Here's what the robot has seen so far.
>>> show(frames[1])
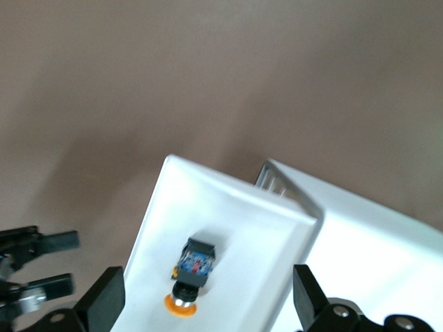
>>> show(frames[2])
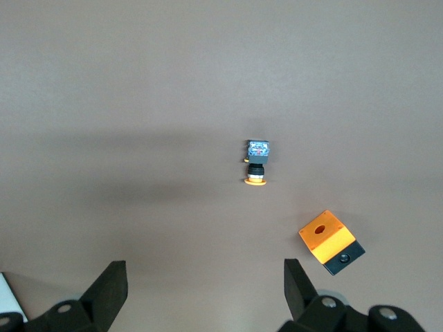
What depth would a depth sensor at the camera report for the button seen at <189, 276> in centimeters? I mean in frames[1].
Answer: 31.2
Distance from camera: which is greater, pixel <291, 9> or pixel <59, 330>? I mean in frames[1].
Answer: pixel <291, 9>
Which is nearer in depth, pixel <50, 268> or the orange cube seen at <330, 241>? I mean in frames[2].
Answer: orange cube seen at <330, 241>
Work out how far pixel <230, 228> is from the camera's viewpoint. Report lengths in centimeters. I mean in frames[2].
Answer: 51.6
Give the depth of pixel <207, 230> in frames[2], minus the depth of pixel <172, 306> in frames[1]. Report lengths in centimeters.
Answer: 18.7
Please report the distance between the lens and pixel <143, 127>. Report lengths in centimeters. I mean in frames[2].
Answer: 46.8
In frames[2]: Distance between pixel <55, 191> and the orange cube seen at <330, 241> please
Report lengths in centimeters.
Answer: 49.8
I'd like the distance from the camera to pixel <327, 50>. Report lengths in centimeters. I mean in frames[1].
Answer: 49.3
